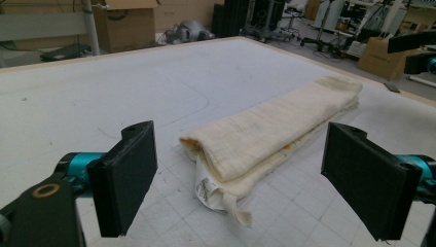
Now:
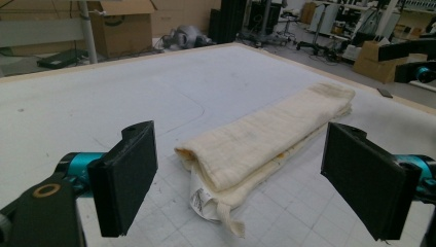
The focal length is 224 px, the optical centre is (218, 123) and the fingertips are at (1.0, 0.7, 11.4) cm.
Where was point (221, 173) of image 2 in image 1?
[226, 163]
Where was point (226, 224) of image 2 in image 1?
[233, 214]
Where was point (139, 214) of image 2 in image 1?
[143, 203]
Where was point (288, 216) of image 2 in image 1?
[295, 208]
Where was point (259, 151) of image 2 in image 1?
[266, 142]
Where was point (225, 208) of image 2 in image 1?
[231, 198]
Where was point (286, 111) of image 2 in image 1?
[292, 103]
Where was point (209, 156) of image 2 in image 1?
[214, 146]
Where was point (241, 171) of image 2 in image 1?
[247, 161]
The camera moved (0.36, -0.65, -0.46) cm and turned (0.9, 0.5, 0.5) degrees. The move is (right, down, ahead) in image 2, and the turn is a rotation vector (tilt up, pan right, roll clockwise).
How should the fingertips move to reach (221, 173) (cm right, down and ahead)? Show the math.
Match in image 1: (226, 163)
Lens distortion: small
With the camera's turn undone = (226, 163) rotated by (-0.9, -0.5, -0.5) degrees = (224, 167)
Disparity in y = 167 − 173 = -6 px, too small to triangulate
Depth by eye ≈ 19.6 cm
Right of the camera = (x − centre x) × depth / focal length = (221 − 218) × 19.6 / 224 = 0.3 cm
Down from the camera = (y − centre y) × depth / focal length = (173 − 123) × 19.6 / 224 = 4.4 cm
Offset = (right, down, depth) − fingertips = (0.3, 4.4, 19.6) − (1.0, 0.7, 11.4) = (-0.7, 3.7, 8.2) cm
Between the fingers? no
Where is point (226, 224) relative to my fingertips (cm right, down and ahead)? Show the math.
Match in image 1: (233, 214)
Lens distortion: small
With the camera's turn undone = (233, 214) rotated by (-0.9, -0.5, -0.5) degrees = (232, 218)
Disparity in x = 232 − 226 = 6 px, too small to triangulate
Depth by eye ≈ 16.6 cm
Right of the camera = (x − centre x) × depth / focal length = (226 − 218) × 16.6 / 224 = 0.6 cm
Down from the camera = (y − centre y) × depth / focal length = (224 − 123) × 16.6 / 224 = 7.5 cm
Offset = (right, down, depth) − fingertips = (0.6, 7.5, 16.6) − (1.0, 0.7, 11.4) = (-0.4, 6.8, 5.2) cm
Between the fingers? no
